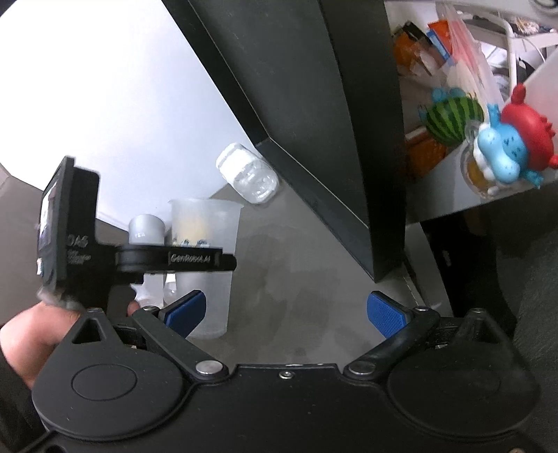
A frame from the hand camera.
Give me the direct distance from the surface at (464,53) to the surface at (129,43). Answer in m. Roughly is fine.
Close to 0.51 m.

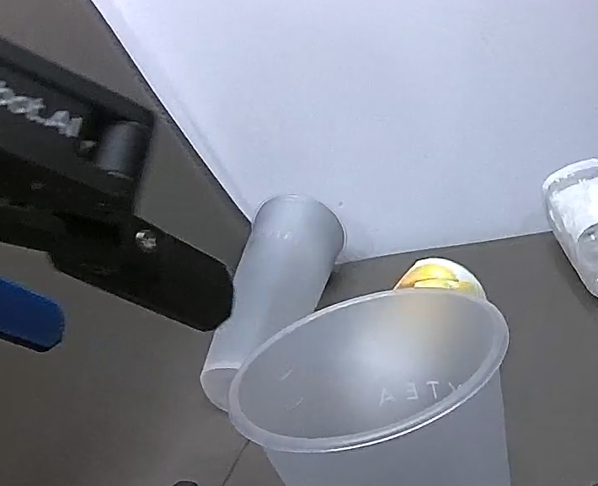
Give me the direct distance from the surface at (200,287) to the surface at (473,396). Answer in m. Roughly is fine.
Close to 0.07 m.

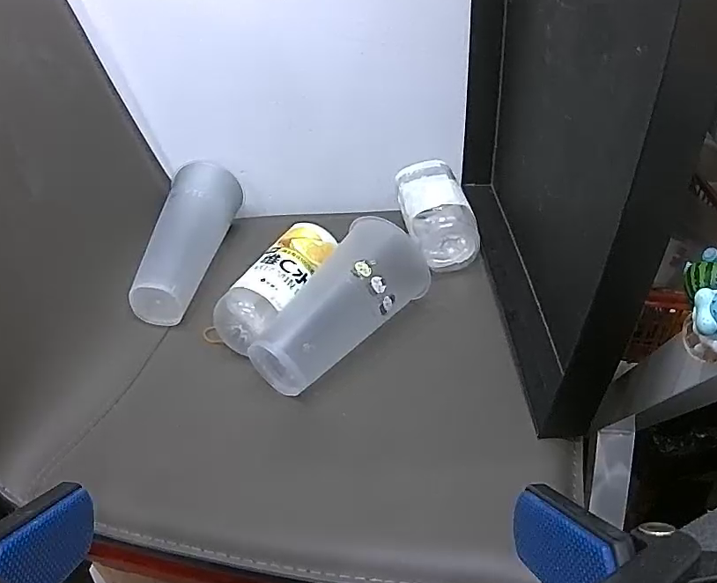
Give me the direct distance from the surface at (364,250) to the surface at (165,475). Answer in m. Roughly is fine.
Close to 0.24 m.

